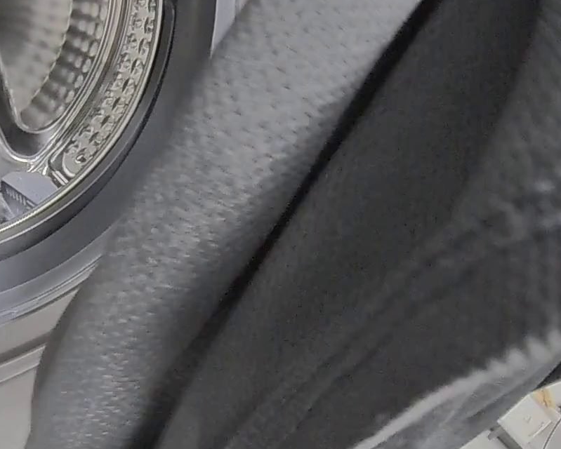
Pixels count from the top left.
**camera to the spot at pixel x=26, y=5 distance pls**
approximately 33.3 centimetres

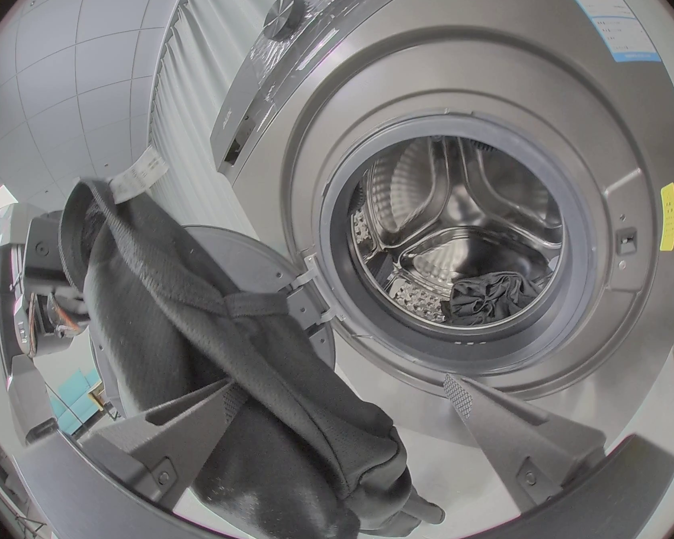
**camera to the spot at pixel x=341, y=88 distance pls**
approximately 16.6 centimetres

